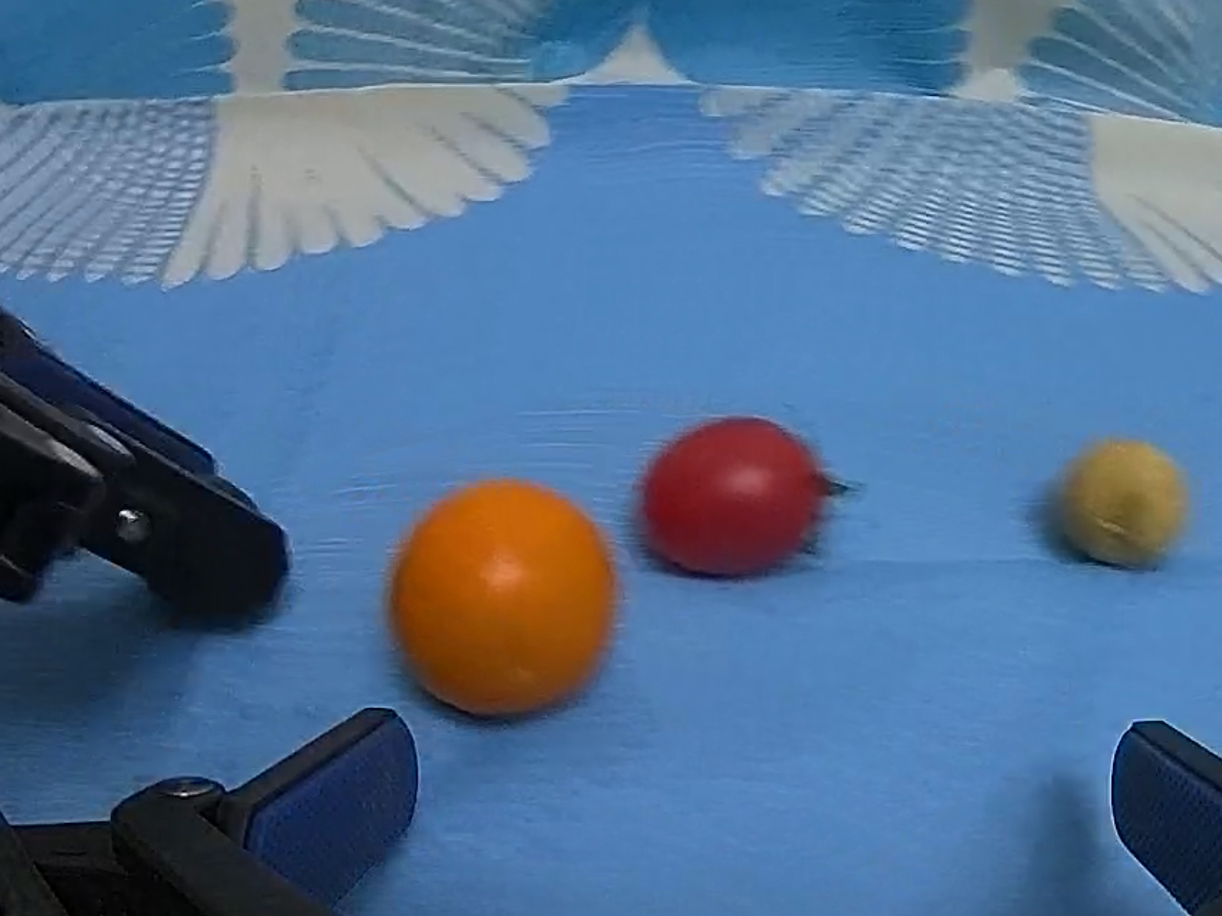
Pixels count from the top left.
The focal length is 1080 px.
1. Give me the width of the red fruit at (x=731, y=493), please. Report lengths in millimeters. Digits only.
35
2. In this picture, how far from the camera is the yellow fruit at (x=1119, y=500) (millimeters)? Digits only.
206
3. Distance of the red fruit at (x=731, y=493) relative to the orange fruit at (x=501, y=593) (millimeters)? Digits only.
51
